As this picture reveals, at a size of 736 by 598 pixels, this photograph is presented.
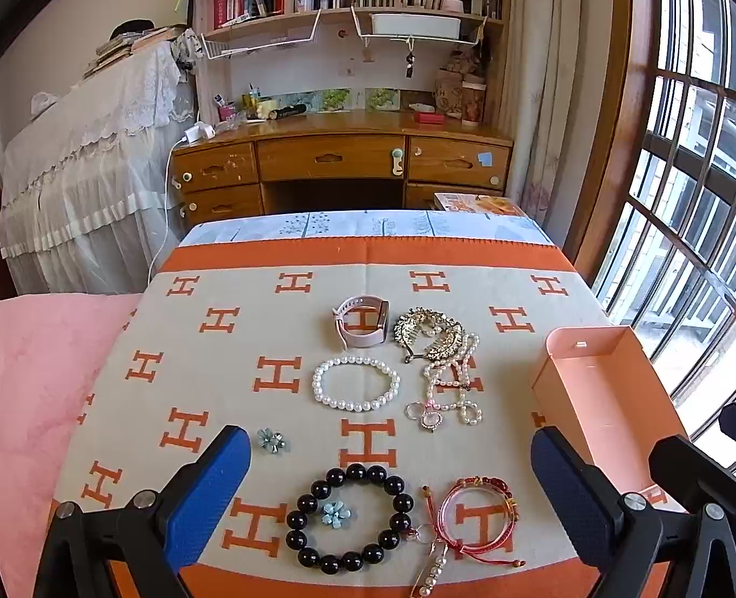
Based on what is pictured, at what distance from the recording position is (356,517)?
205 millimetres

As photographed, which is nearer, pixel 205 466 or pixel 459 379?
pixel 205 466

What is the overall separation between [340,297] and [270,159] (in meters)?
0.84

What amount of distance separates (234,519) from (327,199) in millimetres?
1090

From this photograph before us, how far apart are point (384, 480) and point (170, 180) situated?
50.64 inches

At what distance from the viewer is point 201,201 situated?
3.647 feet

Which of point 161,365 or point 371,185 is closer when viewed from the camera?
point 161,365

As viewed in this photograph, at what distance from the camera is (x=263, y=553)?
0.589 ft

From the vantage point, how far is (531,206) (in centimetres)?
102.1

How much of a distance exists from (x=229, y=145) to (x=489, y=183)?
34.78 inches

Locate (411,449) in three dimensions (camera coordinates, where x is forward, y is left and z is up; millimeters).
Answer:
(249, -35, -121)

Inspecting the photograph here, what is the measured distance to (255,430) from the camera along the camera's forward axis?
0.863 ft

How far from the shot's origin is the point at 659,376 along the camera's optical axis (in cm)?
22.9

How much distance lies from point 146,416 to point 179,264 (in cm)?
28.7

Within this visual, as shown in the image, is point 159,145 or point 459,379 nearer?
point 459,379

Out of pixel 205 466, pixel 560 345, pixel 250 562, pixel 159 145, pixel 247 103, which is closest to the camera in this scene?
pixel 205 466

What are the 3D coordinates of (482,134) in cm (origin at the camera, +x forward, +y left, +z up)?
(95.1, -36.0, 54.7)

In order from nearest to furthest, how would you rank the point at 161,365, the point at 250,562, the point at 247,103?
the point at 250,562 → the point at 161,365 → the point at 247,103

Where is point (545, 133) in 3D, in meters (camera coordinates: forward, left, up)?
(0.848, -0.542, 0.539)

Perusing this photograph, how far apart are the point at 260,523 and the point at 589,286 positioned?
1.06 metres

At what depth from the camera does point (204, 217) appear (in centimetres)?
115.3

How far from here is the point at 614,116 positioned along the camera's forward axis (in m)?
0.57

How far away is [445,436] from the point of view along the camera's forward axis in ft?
0.84
